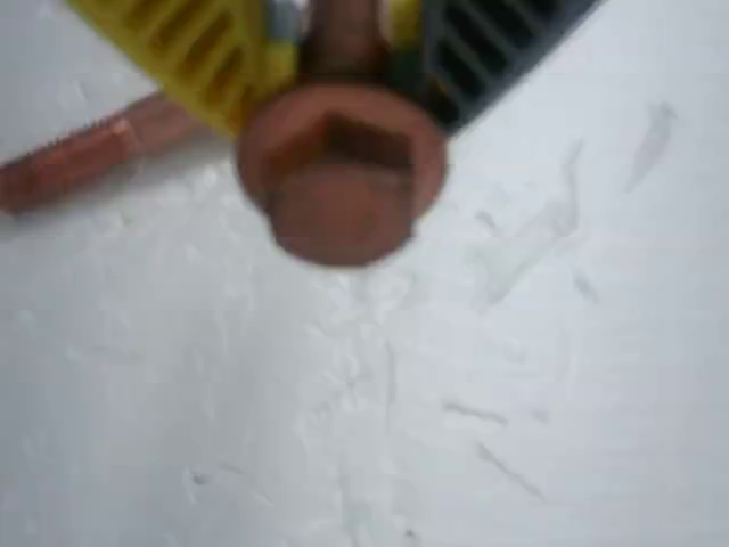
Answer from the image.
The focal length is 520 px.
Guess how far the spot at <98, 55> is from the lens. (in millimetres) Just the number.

182

